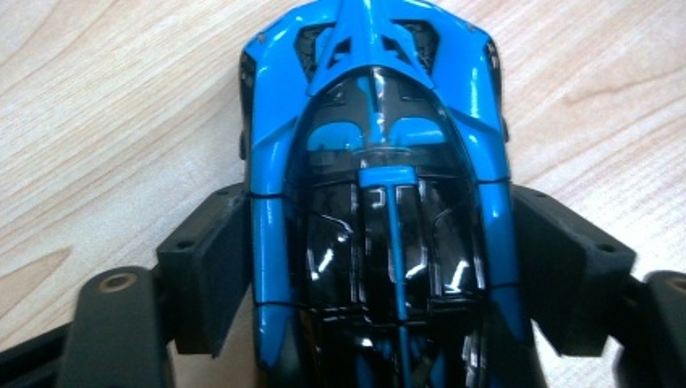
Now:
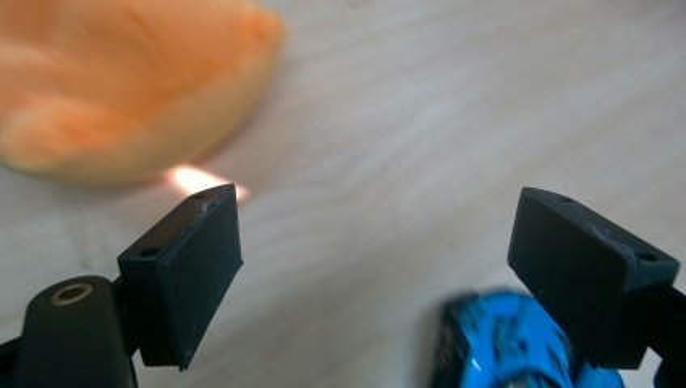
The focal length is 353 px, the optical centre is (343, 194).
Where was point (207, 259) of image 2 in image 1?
on the gripper
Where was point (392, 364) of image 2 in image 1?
out of view
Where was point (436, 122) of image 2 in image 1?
out of view
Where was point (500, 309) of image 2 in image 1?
moved
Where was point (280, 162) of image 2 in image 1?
out of view
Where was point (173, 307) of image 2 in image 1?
on the gripper
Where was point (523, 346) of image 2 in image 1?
moved
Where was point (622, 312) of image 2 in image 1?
on the gripper
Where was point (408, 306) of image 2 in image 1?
out of view
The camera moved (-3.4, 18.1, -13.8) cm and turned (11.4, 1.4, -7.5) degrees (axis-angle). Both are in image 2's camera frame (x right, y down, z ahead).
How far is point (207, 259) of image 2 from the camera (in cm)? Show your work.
Same point in image 1: it moves with the camera, so can't triangulate
Estimated depth ≈ 8.4 cm
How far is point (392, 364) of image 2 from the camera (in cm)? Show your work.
Same point in image 1: out of view, so can't triangulate
Estimated depth ≈ 15.2 cm
